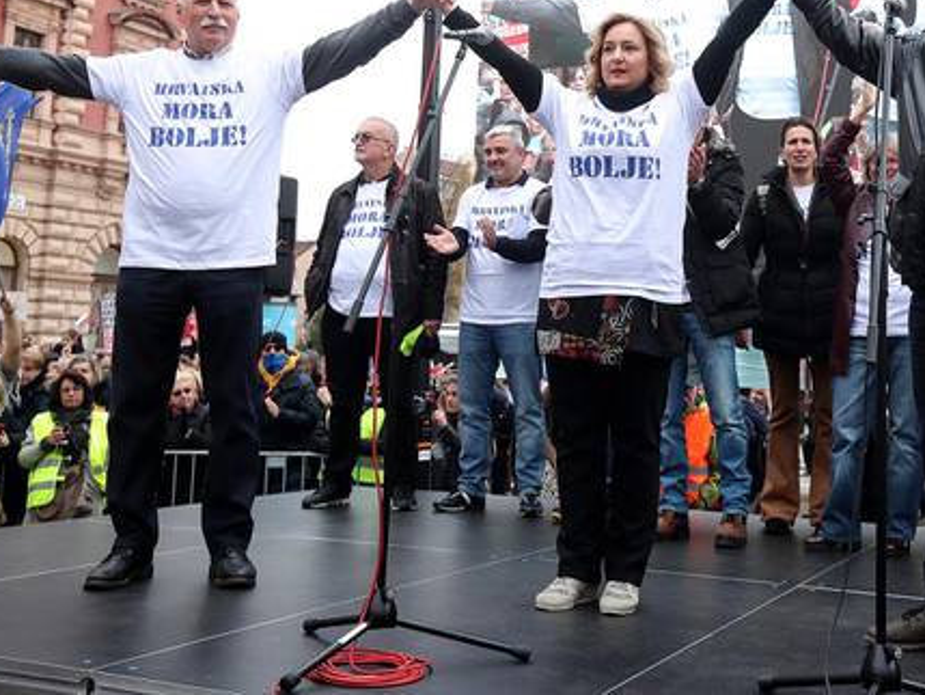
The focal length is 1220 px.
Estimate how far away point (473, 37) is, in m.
3.59
